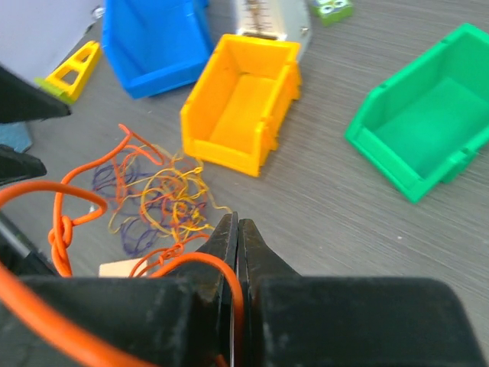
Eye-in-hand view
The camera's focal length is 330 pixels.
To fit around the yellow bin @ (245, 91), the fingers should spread 0.130 metres.
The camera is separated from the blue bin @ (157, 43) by 0.625 metres.
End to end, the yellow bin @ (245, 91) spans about 0.184 metres.
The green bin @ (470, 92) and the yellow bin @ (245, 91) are 0.309 metres apart.
